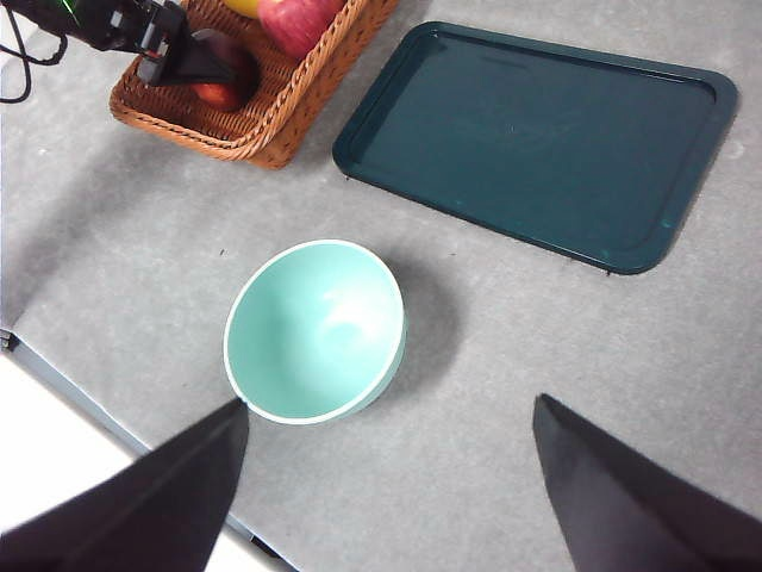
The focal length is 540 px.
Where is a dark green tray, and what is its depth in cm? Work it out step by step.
Position in the image: (542, 136)
Edges: (381, 72), (700, 185)
Apparent size = sqrt((700 - 381)^2 + (185 - 72)^2) = 338 px
Physical size ≈ 27.0 cm
Depth = focal length * physical size / apparent size = 540 * 27.0 / 338 = 43.1 cm
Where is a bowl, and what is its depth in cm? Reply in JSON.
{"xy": [316, 328], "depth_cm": 37.1}
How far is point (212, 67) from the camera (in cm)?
44.7
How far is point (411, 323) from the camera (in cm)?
37.2
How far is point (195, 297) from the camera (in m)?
0.439
